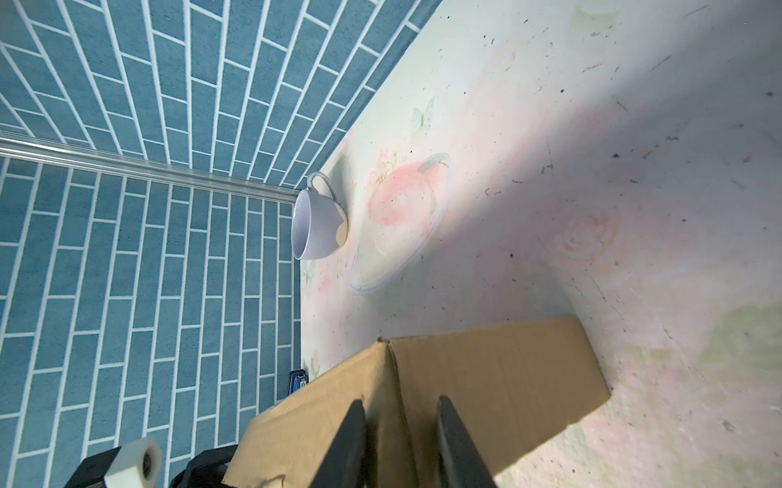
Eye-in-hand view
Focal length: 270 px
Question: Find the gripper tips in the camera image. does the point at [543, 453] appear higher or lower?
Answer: lower

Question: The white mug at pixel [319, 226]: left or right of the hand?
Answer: left

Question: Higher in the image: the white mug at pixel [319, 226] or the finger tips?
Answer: the white mug at pixel [319, 226]

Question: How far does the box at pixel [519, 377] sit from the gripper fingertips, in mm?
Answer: 66 millimetres

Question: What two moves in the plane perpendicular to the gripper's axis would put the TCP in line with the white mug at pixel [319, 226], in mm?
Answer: left: 132 millimetres, down: 83 millimetres

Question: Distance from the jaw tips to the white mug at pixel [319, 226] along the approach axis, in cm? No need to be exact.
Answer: 37 centimetres

